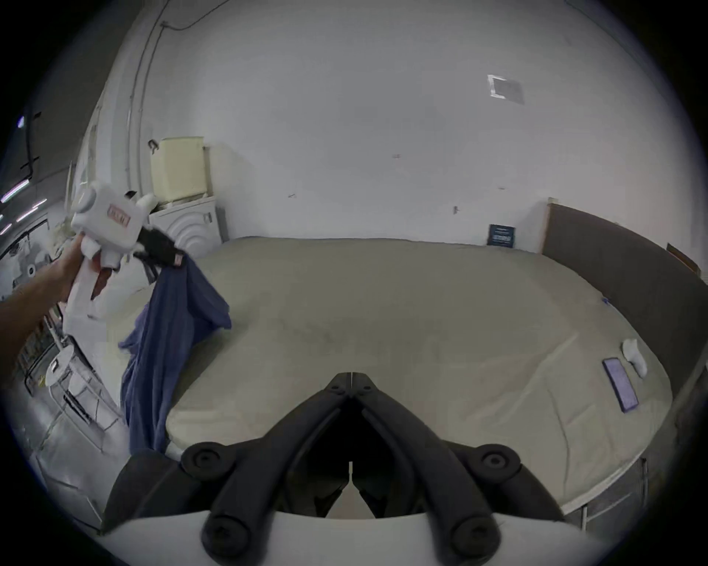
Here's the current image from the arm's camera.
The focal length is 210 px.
1. Which is further off, the spot at x=323, y=273 or the spot at x=187, y=236?
That's the spot at x=187, y=236.
2. Which is further off, the spot at x=342, y=111 or the spot at x=203, y=150?
That's the spot at x=203, y=150.
3. What is the Euclidean distance between the spot at x=368, y=244 and the spot at x=193, y=228 in cm?
Somewhere around 112.7 cm.
4. Depth of the spot at x=368, y=244 from the viewer in cm?
It's about 106.2 cm away.
5. The spot at x=513, y=238 closer than 200 cm to the lens? (Y/N)
Y
6. How far is the spot at x=193, y=228 from me, looking through this camera in cm?
107.3 cm from the camera.
7. What distance is there between the spot at x=342, y=111 and the spot at x=323, y=273 in cm?
I'd say 95.8 cm.
